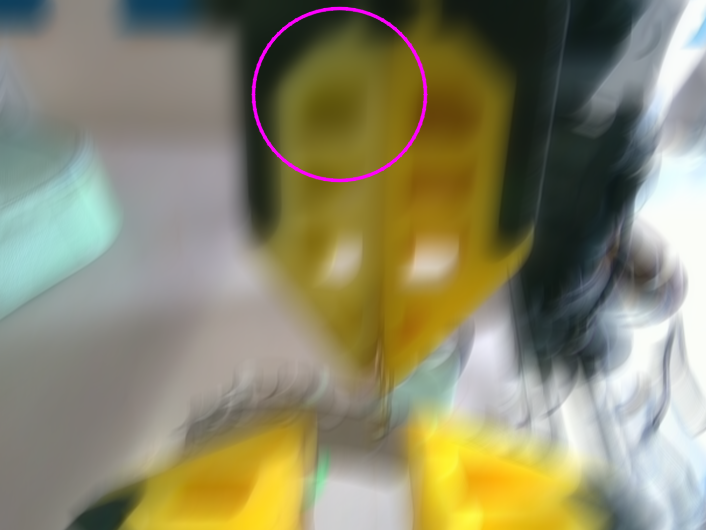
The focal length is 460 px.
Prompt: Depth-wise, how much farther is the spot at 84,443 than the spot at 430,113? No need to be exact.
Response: By about 21 cm.

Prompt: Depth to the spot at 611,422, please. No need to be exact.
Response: It's about 29 cm away.

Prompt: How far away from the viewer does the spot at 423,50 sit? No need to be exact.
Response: Roughly 7 cm from the viewpoint.

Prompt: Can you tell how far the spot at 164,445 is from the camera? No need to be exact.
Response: Depth: 28 cm.

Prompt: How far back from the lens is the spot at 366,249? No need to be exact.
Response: The depth is 8 cm.

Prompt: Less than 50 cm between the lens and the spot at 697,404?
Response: Yes.

